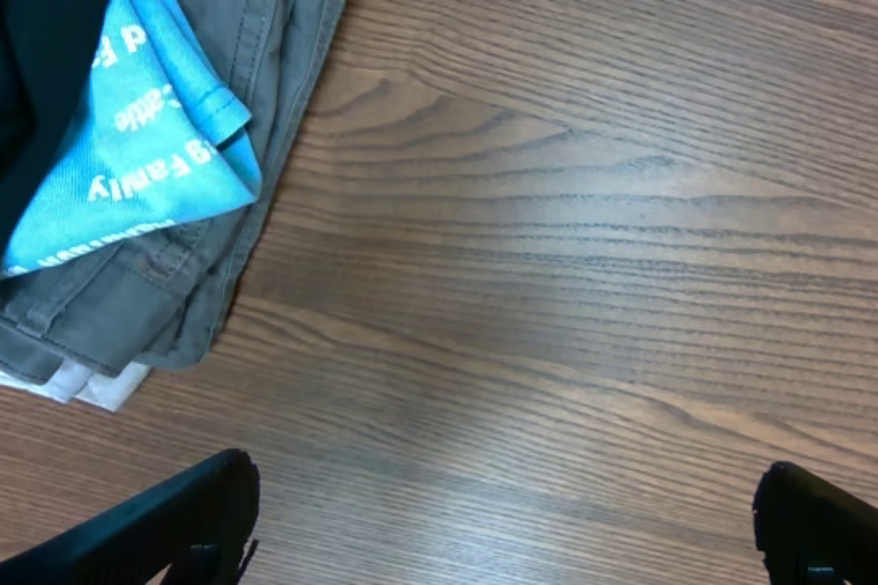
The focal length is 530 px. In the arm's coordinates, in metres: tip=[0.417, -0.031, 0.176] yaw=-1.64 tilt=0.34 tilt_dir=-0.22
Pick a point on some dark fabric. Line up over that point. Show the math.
Dark fabric: pixel (44, 31)
Where the gripper would land: (490, 316)
Offset right in the picture ≈ -0.143 m
Offset up in the picture ≈ 0.106 m
Picture right, in the arm's axes = (cos(yaw), sin(yaw)) = (cos(-1.64), sin(-1.64)) = (-0.069, -0.998)
Picture up, in the arm's axes = (-sin(yaw), cos(yaw)) = (0.998, -0.069)
Move = offset right × picture right + offset up × picture up = -0.143 × (-0.069, -0.998) + 0.106 × (0.998, -0.069) = (0.116, 0.135) m
Target = tip + move = (0.417, -0.031) + (0.116, 0.135) = (0.533, 0.104) m
Distance to move = √(0.116² + 0.135²) = 0.178 m
Already lined up (within 0.02 m)? 0.178 ≥ 0.02, so no
